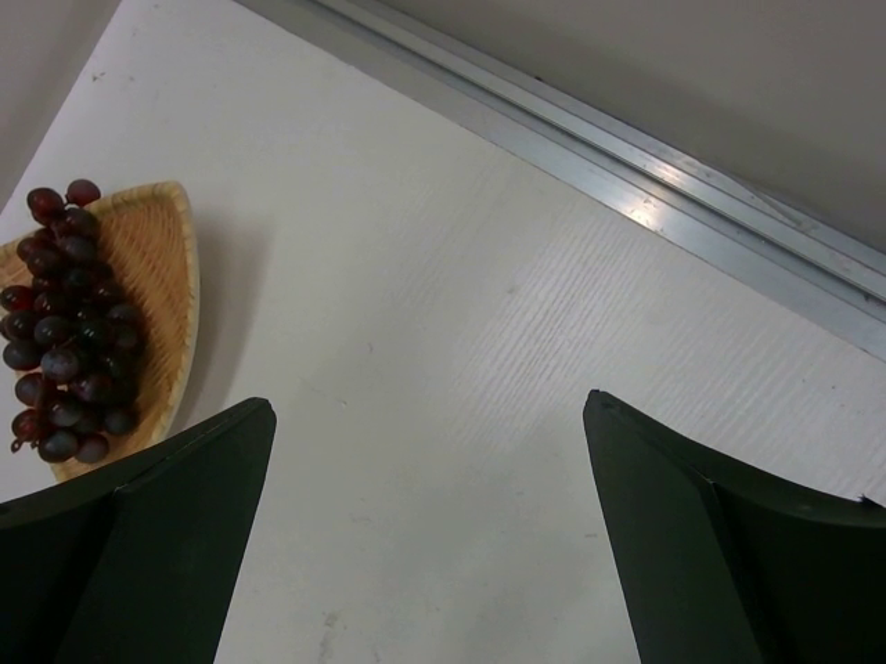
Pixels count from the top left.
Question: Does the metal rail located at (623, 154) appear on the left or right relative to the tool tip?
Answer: right

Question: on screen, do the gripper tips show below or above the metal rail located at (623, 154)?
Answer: below

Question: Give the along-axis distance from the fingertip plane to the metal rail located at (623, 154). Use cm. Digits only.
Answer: 19.8

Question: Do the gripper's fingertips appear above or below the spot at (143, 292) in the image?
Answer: below

